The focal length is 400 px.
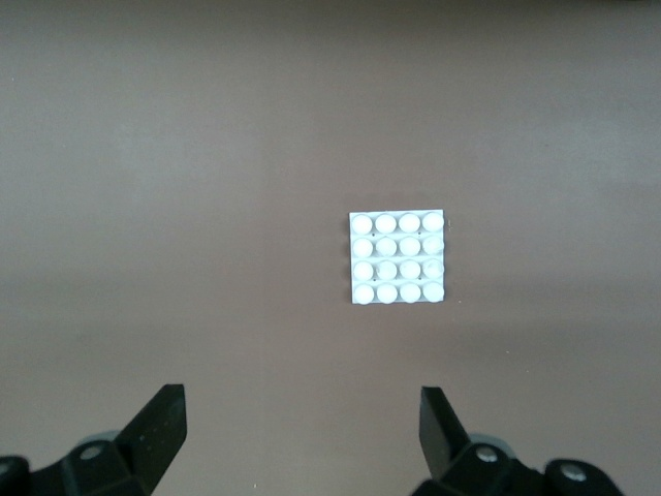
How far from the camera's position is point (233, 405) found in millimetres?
593

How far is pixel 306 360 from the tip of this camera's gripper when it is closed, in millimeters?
431

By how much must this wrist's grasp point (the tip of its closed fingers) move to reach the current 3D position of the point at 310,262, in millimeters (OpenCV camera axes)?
(-21, -41, 402)

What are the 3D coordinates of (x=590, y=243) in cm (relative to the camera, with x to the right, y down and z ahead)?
(35.5, -0.9, 54.8)

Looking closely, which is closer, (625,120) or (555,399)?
(625,120)

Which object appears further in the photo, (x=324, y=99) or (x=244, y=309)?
(x=244, y=309)

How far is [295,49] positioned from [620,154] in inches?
18.07

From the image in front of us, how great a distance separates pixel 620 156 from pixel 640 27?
0.539 ft

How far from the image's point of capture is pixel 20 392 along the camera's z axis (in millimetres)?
603

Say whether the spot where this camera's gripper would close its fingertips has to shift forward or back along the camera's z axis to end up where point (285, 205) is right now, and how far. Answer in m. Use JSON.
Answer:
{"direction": "forward", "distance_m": 0.394}

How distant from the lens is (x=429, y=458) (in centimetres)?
14.9

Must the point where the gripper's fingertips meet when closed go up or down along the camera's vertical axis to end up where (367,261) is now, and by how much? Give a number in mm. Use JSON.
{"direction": "up", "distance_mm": 43}

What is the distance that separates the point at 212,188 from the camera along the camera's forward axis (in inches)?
22.00

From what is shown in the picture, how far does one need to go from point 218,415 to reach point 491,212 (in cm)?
49.4

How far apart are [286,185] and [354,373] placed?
28.7 cm

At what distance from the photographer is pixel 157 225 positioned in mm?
568

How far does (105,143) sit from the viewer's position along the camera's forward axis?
55.7cm

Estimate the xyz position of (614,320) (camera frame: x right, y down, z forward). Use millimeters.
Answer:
(396, 100, 558)

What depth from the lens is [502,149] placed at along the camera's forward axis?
538 mm

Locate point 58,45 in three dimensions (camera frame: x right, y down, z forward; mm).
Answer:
(-378, -280, 544)

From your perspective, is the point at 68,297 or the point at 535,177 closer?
the point at 535,177

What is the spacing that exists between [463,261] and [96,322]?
0.540 meters

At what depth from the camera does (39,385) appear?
0.601 m

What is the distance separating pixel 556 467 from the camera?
0.314ft

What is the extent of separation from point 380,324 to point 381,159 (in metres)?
0.232
